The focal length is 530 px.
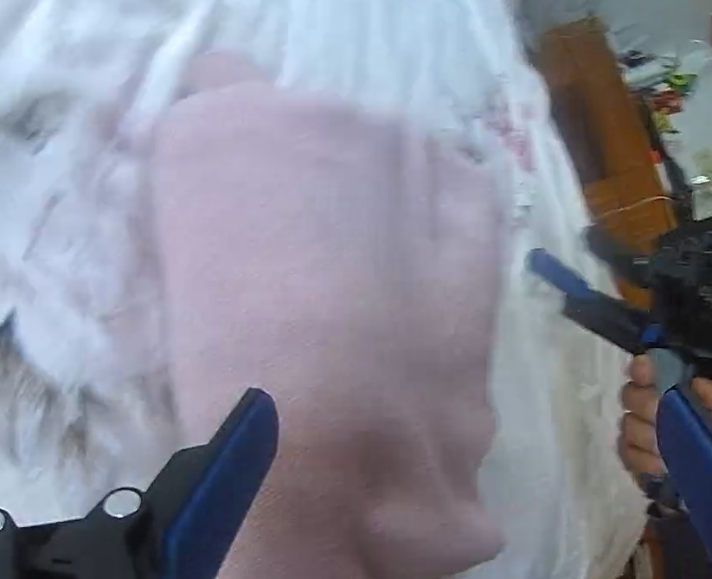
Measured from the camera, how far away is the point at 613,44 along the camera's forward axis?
88.67 inches

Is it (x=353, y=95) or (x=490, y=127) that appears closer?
(x=353, y=95)

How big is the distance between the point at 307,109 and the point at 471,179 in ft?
0.526

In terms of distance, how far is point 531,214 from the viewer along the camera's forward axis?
62.6cm

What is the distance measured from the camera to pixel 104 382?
0.174 m

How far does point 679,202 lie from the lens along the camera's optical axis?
179.2cm

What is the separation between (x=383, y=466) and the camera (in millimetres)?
219

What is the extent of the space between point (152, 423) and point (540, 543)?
1.204 ft

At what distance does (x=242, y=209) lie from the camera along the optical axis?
0.643 feet

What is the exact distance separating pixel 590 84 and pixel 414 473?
7.758 ft

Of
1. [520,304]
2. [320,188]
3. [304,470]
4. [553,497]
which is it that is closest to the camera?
[304,470]

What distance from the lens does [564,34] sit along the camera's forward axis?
2221 mm

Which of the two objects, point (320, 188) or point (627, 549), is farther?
point (627, 549)

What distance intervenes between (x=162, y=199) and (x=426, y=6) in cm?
45.0

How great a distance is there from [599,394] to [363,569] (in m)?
0.583

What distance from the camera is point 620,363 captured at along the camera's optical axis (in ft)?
2.683

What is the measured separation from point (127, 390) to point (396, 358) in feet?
0.390

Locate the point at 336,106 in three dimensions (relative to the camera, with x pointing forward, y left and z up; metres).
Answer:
(0.230, 0.011, 0.082)

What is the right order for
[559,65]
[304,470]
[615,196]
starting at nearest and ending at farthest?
[304,470] < [615,196] < [559,65]

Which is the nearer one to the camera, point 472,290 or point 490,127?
point 472,290

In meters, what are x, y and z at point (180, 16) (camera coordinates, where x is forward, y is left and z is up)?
(0.246, 0.101, 0.140)

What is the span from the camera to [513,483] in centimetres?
39.3

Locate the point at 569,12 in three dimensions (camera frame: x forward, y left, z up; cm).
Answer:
(216.4, -100.0, 135.6)
